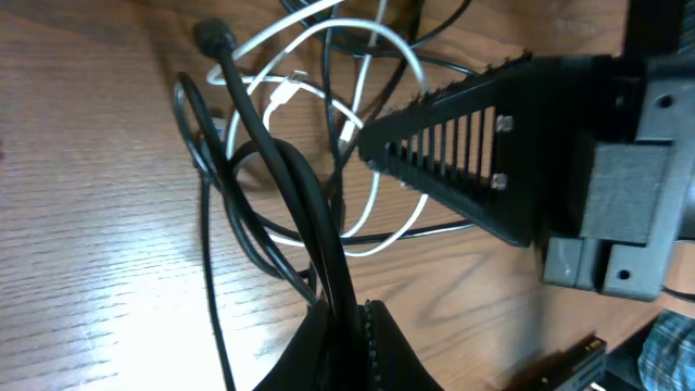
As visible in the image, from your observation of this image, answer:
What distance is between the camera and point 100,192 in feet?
0.585

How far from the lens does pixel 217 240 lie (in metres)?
0.215

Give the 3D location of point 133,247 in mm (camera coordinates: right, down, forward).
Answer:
(-118, 28, 191)

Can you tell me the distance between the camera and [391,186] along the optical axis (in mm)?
279

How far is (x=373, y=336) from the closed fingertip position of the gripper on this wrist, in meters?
0.020

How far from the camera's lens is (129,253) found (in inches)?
7.50

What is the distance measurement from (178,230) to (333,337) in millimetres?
154

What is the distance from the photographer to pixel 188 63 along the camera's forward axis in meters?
0.189

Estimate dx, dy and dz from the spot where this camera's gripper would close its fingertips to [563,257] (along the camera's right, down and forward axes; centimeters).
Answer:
(6.7, -1.5, 1.4)

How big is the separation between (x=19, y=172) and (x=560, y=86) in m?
0.227

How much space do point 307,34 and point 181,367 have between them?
221 millimetres

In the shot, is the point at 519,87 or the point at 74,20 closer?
the point at 519,87

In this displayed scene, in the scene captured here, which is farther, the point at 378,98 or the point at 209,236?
the point at 378,98

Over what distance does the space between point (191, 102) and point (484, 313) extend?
1.147ft

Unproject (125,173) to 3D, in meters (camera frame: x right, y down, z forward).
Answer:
(-0.117, -0.012, 0.183)

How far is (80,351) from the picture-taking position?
18.7 centimetres

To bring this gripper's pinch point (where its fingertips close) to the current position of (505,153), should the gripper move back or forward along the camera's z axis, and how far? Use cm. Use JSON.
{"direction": "forward", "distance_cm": 3.1}

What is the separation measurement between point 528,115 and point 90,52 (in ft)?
0.639

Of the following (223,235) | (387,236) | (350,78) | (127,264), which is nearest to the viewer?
(127,264)

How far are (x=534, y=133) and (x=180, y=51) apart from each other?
0.576ft

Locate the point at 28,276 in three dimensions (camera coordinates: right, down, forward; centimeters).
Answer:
(-15.6, 3.9, 16.9)

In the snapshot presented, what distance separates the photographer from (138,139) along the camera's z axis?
0.183m

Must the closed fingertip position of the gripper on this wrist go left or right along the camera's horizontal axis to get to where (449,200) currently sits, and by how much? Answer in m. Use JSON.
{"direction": "right", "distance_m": 0.040}

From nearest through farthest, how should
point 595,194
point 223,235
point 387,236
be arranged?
point 595,194 < point 223,235 < point 387,236

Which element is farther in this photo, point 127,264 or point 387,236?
point 387,236

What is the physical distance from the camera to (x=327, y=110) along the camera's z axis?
235 millimetres

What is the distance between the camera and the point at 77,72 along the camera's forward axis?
165 millimetres
